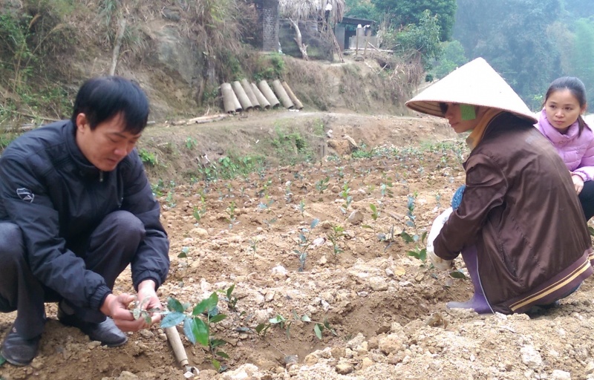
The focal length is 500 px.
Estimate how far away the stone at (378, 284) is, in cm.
274.4
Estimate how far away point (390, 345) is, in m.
2.027
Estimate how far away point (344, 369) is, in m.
1.887
